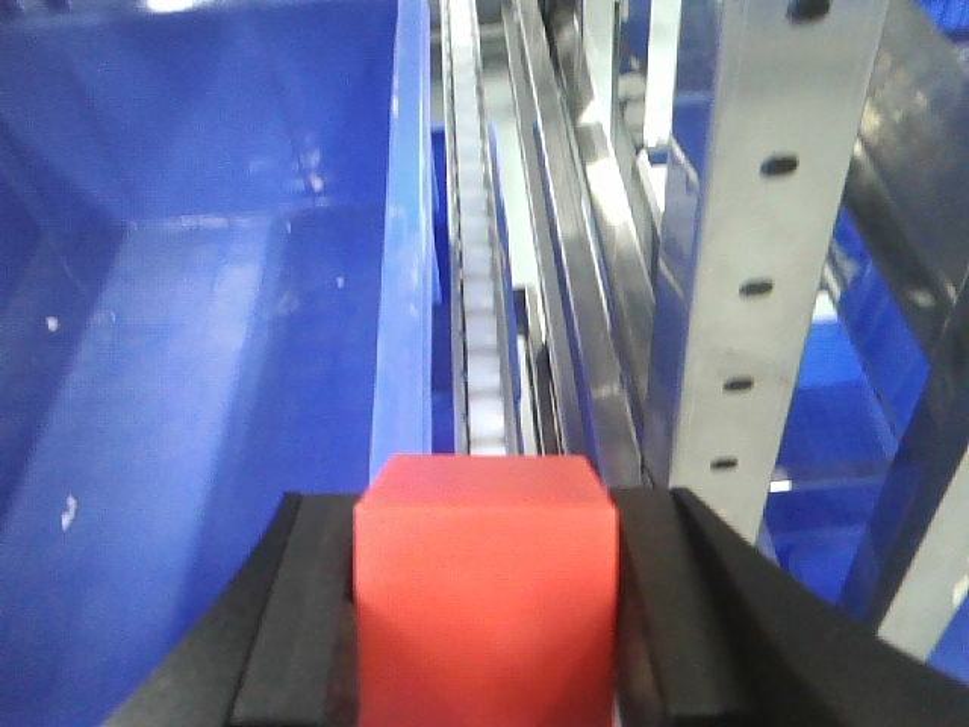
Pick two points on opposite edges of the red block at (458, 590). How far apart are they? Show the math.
True span ≈ 3.2 cm
Endpoints: (353, 590), (618, 590)
Apparent span = 618 - 353 = 265 px
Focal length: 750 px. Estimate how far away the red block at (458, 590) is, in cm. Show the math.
Depth = focal length × true span / apparent span = 750 × 3.2 / 265 = 9.1 cm
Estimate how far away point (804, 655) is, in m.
0.069
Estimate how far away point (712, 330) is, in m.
0.289
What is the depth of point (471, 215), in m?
0.549
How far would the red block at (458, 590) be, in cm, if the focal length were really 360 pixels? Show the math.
Depth = focal length × true span / apparent span = 360 × 3.2 / 265 = 4.3 cm
